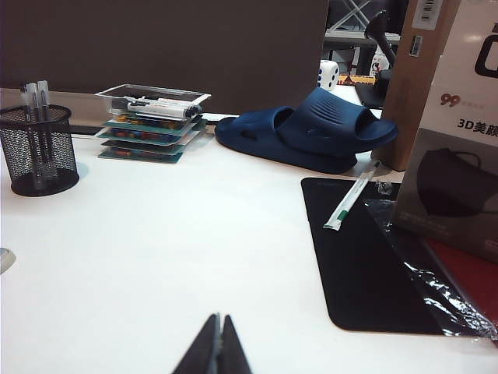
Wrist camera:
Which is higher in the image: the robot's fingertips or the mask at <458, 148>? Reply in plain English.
In the image, the mask at <458, 148> appears higher than the robot's fingertips.
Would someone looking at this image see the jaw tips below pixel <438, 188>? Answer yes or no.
Yes.
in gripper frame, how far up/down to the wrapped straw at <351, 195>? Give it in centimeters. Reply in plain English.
The up/down move of the end effector in its own frame that lines it up with the wrapped straw at <351, 195> is 18.4 centimeters down.
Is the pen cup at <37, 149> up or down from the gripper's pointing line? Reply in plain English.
To aim directly at the pen cup at <37, 149>, the end effector must shift, in its own frame, down.
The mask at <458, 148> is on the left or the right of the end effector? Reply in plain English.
With respect to the fingers, the mask at <458, 148> is located on the right.
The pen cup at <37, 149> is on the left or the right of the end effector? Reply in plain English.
With respect to the fingers, the pen cup at <37, 149> is located on the left.
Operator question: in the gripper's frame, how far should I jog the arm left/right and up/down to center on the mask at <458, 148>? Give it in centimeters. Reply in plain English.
The alignment correction needed for the mask at <458, 148> in gripper coordinates is 20.8 centimeters right and 7.2 centimeters down.
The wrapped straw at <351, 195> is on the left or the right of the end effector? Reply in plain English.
With respect to the fingers, the wrapped straw at <351, 195> is located on the right.
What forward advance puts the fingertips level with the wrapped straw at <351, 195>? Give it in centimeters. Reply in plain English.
The forward offset of the wrapped straw at <351, 195> from the gripper's fingertips along the gripper's axis is 34.7 centimeters.
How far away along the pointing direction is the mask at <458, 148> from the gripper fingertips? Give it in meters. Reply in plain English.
Along the gripper's pointing direction, the mask at <458, 148> lies ahead of the fingertips by 0.264 meters.
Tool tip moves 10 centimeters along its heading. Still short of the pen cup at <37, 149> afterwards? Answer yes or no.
Yes.
